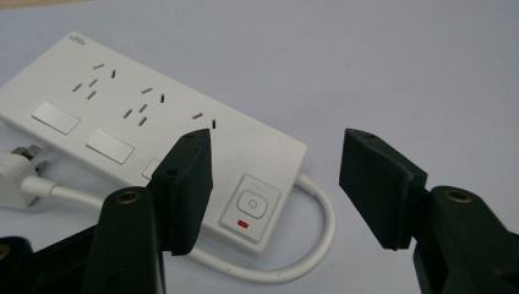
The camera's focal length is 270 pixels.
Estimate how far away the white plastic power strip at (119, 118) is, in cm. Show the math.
Real size ≈ 21.0 cm
Endpoints: (22, 70), (284, 201)
Size in the image = √((284 - 22)² + (201 - 70)²) = 293 px
Depth = focal length · real size / size in the image = 270 · 21.0 / 293 = 19.4 cm
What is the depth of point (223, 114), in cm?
19.7
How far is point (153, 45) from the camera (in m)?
0.246
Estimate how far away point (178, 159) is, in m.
0.083
